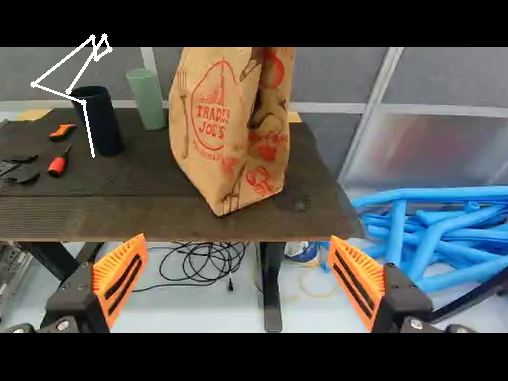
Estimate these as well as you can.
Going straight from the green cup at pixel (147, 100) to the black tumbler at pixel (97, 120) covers 7.0 inches.
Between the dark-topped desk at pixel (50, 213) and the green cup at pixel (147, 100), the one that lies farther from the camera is the green cup.
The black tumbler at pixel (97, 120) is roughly 3.1 inches across.
